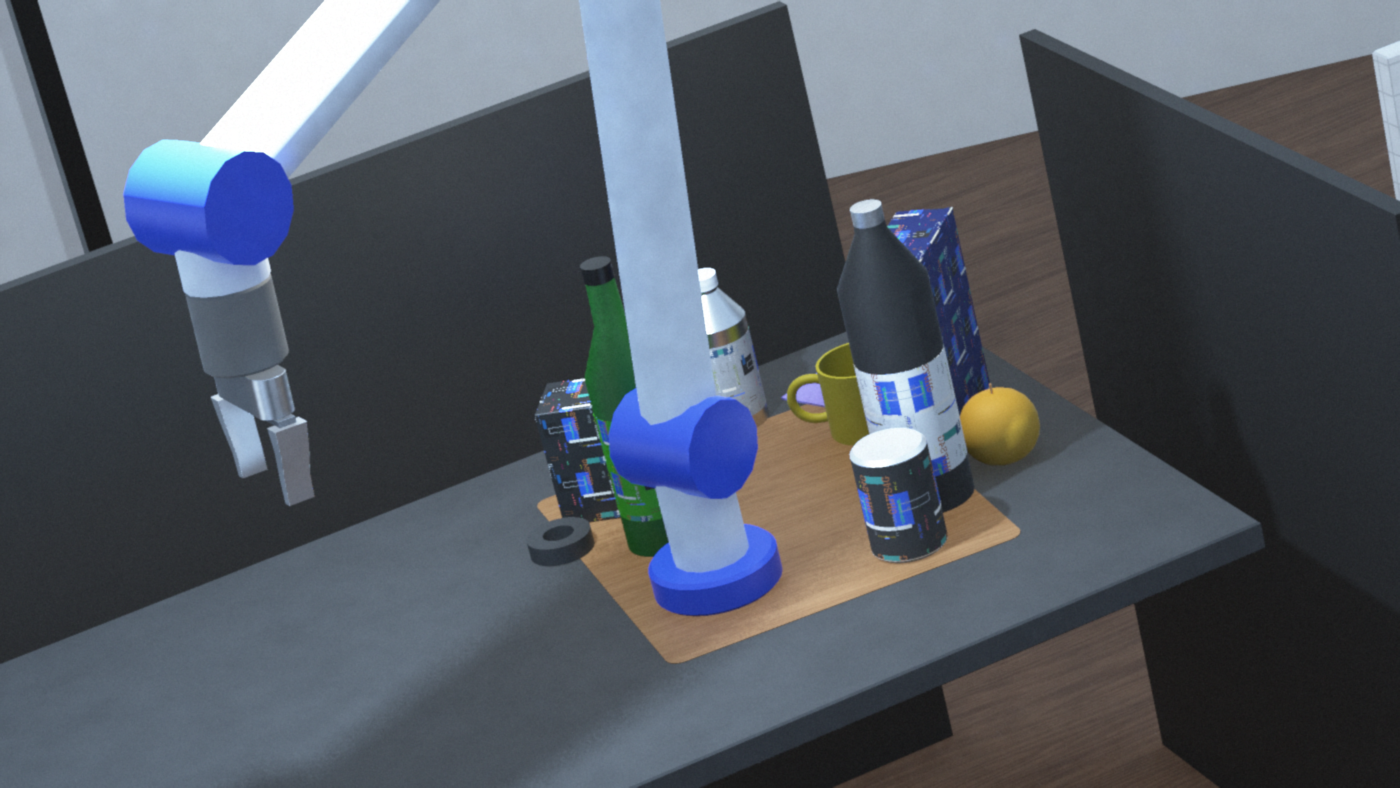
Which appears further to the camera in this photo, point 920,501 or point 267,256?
point 920,501

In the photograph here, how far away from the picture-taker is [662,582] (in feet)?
12.265

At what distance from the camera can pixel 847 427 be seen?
3985mm

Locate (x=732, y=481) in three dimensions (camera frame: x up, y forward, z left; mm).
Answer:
(-82, 3698, -30)

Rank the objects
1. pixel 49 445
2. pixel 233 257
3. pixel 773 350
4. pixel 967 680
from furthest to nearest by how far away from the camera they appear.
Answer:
pixel 967 680 → pixel 773 350 → pixel 49 445 → pixel 233 257

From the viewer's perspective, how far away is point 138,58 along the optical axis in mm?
6295

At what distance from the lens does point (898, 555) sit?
12.237 feet

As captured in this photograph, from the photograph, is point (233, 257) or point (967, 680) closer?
point (233, 257)

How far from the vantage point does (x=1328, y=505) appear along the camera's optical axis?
395.2 cm

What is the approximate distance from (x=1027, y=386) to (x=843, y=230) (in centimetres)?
221.2

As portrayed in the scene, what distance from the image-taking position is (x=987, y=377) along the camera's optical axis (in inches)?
158.25

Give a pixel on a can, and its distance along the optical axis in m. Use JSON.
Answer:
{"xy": [898, 495], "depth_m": 3.702}

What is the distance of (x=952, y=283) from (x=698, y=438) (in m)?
0.403

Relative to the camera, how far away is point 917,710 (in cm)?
469.7

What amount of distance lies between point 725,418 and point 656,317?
11.9 centimetres

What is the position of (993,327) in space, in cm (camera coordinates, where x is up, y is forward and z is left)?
(9.7, 576.4, -42.8)

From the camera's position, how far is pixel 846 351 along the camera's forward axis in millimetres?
4032

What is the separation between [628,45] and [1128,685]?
4.851 ft
